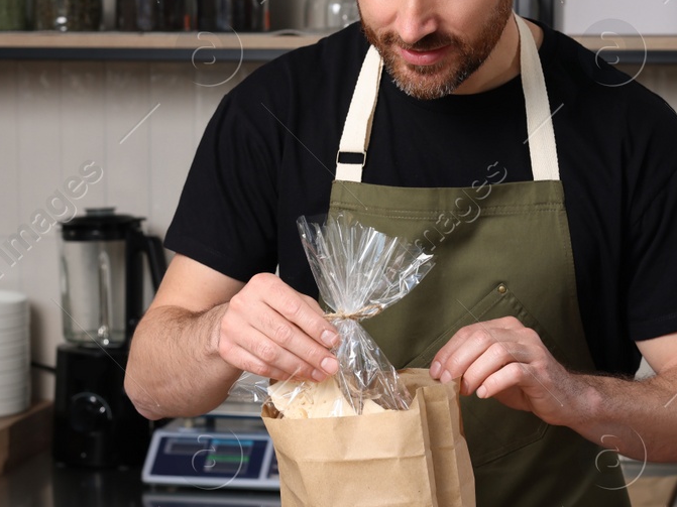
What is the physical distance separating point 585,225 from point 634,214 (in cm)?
6

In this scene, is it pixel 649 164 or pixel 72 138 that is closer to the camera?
pixel 649 164

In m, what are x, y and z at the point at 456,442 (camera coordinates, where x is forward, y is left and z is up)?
(1.13, -0.09, -0.15)

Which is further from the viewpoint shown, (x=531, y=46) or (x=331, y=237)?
(x=531, y=46)

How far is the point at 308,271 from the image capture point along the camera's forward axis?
163cm

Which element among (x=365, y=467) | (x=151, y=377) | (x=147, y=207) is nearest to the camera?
(x=365, y=467)

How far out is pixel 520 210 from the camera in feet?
5.25

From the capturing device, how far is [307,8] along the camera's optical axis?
266 cm

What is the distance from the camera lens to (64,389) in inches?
108

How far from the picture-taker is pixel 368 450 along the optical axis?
3.58 feet

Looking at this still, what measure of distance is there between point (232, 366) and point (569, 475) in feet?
1.65

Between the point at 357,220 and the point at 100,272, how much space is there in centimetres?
135

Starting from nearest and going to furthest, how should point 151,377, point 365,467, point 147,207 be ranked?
point 365,467 < point 151,377 < point 147,207

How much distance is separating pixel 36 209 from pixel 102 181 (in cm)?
15

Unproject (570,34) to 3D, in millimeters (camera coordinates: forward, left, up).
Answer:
(2539, -415, 391)

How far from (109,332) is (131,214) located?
26 centimetres

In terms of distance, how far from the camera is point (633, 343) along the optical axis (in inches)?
65.8

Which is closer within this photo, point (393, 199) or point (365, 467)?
point (365, 467)

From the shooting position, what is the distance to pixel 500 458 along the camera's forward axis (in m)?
1.63

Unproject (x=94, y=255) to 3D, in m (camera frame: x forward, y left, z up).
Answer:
(2.87, 0.48, 0.00)

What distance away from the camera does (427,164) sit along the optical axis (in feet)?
5.36

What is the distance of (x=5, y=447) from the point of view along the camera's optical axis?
109 inches

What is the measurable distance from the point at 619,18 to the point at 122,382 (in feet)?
3.79
